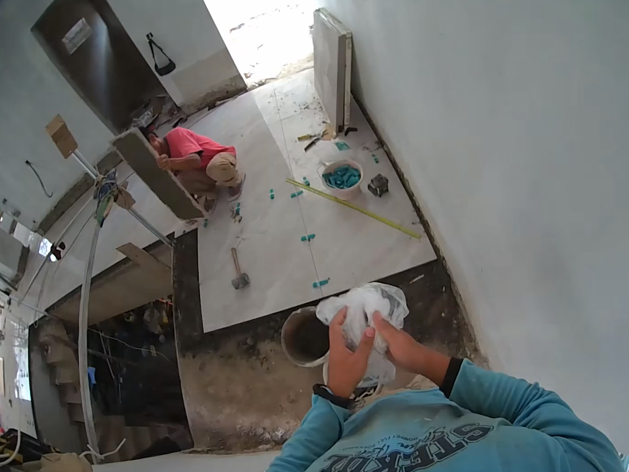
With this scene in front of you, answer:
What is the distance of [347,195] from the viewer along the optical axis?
1.61 metres

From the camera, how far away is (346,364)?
1.355ft

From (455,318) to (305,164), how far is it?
1.35 metres

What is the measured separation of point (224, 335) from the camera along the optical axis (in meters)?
1.50

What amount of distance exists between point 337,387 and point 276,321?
1111mm

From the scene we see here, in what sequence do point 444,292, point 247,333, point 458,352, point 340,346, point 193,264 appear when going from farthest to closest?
point 193,264 → point 247,333 → point 444,292 → point 458,352 → point 340,346

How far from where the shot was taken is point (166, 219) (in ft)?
6.60

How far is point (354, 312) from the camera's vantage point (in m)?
0.46

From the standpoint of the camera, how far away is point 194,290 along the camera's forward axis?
1632mm

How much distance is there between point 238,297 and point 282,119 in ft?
4.73

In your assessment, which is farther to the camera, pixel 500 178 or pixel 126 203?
pixel 126 203

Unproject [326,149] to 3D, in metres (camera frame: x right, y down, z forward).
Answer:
(0.070, -0.589, 1.840)

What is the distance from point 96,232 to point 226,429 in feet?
4.16

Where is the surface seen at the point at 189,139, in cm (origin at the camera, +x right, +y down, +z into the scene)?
(-74.2, -56.9, 146.8)

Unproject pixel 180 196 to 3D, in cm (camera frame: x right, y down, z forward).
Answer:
(-77.6, -23.6, 147.7)

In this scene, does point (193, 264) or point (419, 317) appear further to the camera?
point (193, 264)

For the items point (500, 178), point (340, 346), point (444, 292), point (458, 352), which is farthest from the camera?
point (444, 292)

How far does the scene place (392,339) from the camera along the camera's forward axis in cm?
39.8

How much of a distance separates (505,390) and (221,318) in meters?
1.48

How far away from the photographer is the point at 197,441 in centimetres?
121.1

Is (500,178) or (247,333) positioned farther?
(247,333)

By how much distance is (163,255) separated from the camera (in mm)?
2051

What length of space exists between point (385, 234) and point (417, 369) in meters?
1.15
